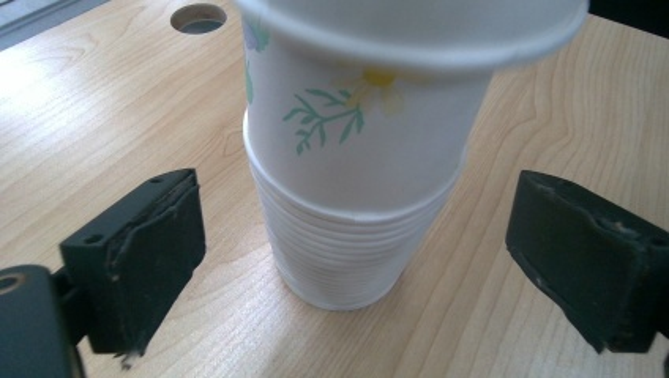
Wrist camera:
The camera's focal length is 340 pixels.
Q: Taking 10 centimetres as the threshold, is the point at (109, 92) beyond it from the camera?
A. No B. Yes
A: B
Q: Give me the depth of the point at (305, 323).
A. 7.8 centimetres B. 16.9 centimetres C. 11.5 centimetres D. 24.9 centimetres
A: B
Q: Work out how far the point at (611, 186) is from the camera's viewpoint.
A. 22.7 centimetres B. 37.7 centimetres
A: A
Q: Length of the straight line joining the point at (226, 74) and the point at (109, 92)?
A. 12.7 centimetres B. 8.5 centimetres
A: B
